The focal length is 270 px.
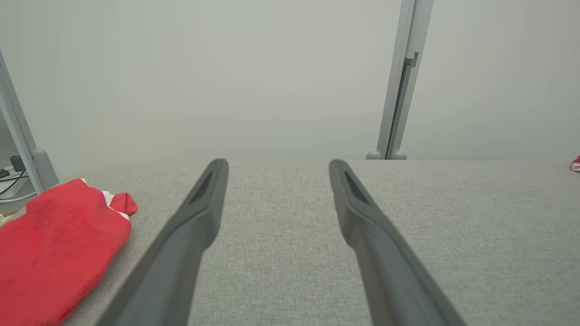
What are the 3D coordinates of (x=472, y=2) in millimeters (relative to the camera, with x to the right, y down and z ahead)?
(404, -355, 554)

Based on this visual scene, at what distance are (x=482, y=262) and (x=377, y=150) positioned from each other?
51.4cm

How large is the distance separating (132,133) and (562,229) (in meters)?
0.850

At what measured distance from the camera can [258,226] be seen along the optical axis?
0.286m

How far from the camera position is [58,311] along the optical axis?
0.184 metres

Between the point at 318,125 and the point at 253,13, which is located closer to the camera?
the point at 253,13

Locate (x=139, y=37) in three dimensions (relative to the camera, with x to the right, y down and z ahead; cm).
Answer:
(-34.7, -29.1, 58.7)

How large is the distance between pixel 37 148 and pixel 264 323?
2.949ft

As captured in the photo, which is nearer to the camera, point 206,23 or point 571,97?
point 206,23

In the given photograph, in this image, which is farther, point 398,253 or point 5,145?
point 5,145

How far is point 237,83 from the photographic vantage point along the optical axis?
2.106 feet

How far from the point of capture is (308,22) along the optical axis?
1.889ft

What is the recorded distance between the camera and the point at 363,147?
0.729 metres

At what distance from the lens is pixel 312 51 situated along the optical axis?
0.607m

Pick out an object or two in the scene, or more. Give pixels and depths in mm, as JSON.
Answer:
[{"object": "bunched garment", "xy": [63, 251], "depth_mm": 214}]

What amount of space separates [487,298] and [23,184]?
1.421 m

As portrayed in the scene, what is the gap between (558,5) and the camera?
1.811ft

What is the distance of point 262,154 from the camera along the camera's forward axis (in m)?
0.738
